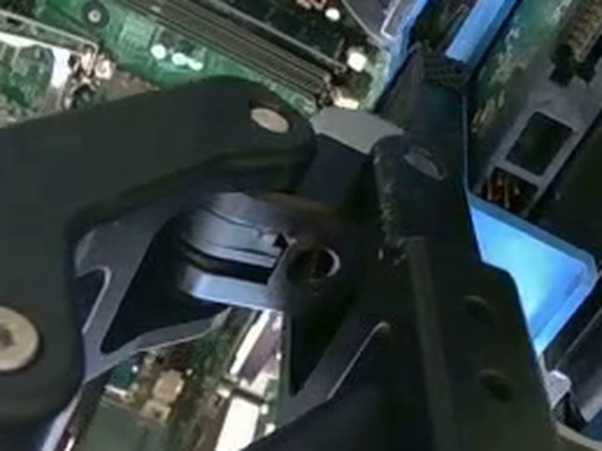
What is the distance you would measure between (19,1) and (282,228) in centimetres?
33.0

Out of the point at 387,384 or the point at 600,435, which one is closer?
the point at 387,384

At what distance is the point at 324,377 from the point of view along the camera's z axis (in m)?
0.107

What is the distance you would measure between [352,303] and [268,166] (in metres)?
0.019

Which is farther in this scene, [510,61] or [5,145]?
[510,61]

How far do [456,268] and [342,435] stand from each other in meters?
0.024

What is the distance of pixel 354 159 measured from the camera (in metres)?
0.121

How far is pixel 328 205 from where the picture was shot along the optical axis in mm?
119

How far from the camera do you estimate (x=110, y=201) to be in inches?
3.61

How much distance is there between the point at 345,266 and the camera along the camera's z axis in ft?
0.365

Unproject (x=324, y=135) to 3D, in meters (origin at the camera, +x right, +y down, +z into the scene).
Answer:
(0.003, -0.012, 0.121)

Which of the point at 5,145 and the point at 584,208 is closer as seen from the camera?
the point at 5,145

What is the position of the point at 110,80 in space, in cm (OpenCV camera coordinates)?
(-8.2, -6.4, 42.1)

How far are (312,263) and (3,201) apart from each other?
3.9 cm

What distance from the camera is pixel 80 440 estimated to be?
444 mm

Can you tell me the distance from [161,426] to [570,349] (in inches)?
14.53

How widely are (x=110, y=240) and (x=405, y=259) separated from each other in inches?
1.17

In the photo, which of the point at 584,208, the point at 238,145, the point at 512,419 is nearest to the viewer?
the point at 512,419

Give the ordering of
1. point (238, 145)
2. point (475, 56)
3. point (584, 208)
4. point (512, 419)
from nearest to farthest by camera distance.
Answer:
1. point (512, 419)
2. point (238, 145)
3. point (584, 208)
4. point (475, 56)

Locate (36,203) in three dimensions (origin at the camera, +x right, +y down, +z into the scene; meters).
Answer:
(-0.024, -0.002, 0.088)

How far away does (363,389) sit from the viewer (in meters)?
0.089

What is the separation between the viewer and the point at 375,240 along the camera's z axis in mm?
110

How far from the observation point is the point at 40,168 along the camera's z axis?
92 mm
